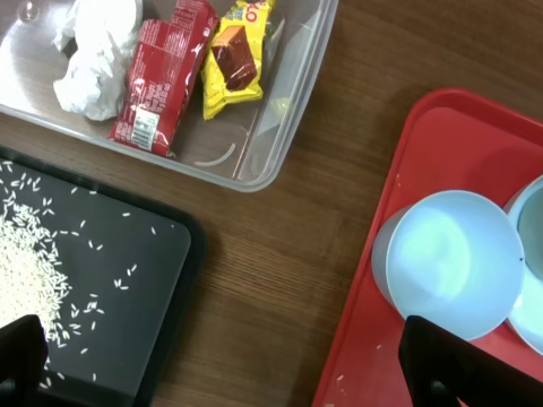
- Determine if the end effector, advanced 4.1 in along its pointing direction, would still be short of the red tray seen at (x=477, y=148).
- Yes
- Approach-axis distance from fingertips to the red wrapper seen at (x=173, y=41), please.
- 8.4 in from the fingertips.
- Give the lateral move that would center the gripper on the red tray seen at (x=477, y=148).
- Roughly 9.3 in right for the red tray seen at (x=477, y=148).
- how far left or right do the fingers have to go to be in line with the black tray seen at (x=130, y=340)
- It's 3.0 in left.
- If the end effector travels 2.3 in straight along where it's pointed, does it stop short of the black tray seen at (x=130, y=340)?
- Yes
- What's the left-right separation from the fingertips to the yellow wrapper seen at (x=233, y=58)?
- It's 0.2 in right.
- If the end effector travels 21 in straight along where it's pointed, does it stop short of the white tissue?
- No
